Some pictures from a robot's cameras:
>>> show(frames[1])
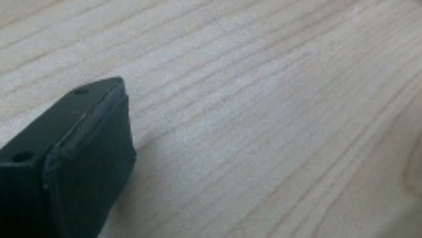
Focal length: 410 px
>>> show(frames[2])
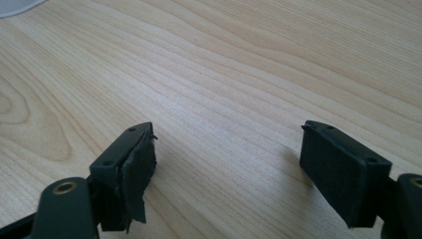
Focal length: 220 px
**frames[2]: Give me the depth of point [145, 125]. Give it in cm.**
9 cm

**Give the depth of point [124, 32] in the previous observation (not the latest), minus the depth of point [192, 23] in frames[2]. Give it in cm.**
-4 cm

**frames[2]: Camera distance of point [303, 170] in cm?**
11 cm

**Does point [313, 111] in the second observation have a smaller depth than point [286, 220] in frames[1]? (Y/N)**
N

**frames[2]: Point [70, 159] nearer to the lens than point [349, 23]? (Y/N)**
Y

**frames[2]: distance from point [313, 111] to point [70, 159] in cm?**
13 cm

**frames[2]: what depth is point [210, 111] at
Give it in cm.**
12 cm

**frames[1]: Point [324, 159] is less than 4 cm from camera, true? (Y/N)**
N

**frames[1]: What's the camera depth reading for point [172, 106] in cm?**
11 cm

